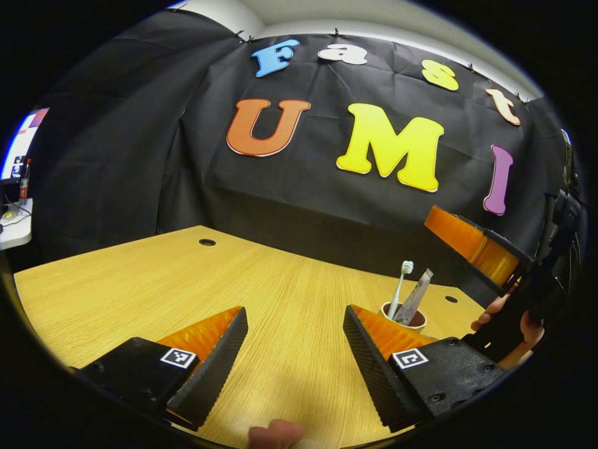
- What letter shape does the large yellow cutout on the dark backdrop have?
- The large yellow cutout is shaped like the letter M.
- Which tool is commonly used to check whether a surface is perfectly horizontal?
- A spirit level
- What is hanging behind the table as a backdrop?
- A dark, black fabric-like curtain hangs behind the table.
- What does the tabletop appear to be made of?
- Light-coloured wood or wood laminate
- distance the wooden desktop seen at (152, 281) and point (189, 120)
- ~70.0 cm
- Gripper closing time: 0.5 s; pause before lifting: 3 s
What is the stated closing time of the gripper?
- The stated closing time of the gripper is 0.5 s.
